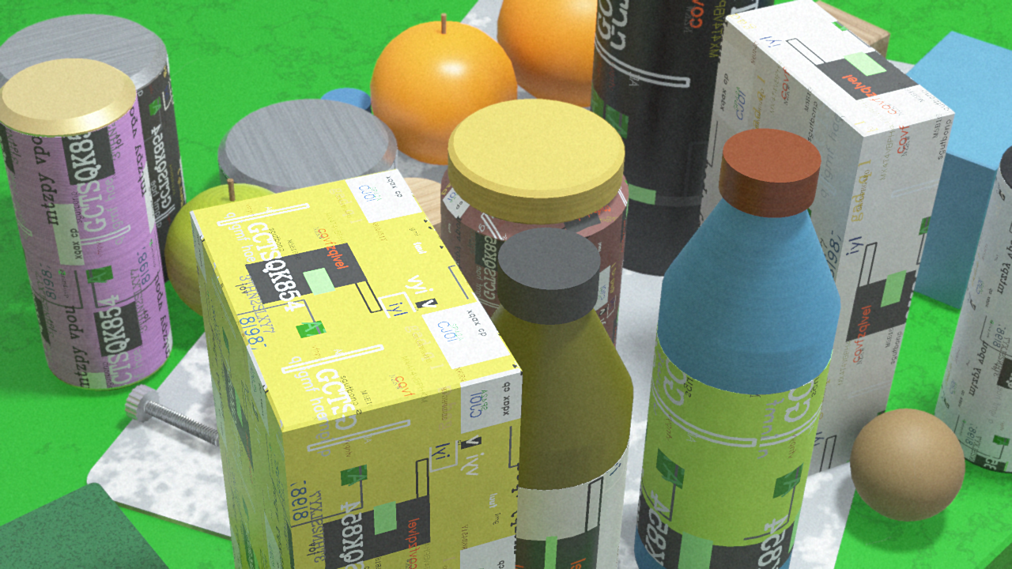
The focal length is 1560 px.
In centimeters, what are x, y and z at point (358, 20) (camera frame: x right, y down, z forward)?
(-8.6, -15.4, 91.2)

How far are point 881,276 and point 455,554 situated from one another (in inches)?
8.39

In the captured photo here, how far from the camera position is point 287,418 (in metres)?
0.389

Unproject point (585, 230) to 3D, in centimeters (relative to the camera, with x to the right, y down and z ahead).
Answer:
(2.8, -1.9, 55.8)

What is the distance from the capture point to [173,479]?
61.4 cm

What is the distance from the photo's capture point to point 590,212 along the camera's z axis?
0.557 meters

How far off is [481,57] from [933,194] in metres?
0.270

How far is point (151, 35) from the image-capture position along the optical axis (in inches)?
26.49

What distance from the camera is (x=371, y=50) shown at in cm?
88.6

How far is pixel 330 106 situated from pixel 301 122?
0.019m

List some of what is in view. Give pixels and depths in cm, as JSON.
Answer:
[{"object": "bolt", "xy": [151, 406], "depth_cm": 63.2}, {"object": "ball", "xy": [907, 465], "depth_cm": 57.8}]

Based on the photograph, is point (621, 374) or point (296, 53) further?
point (296, 53)

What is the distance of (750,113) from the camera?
582mm

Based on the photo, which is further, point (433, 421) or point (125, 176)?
point (125, 176)

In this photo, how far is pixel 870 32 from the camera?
0.812 meters

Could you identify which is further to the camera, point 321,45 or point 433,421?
point 321,45

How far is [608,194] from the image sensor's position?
0.560 m

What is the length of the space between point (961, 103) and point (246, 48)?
399 mm
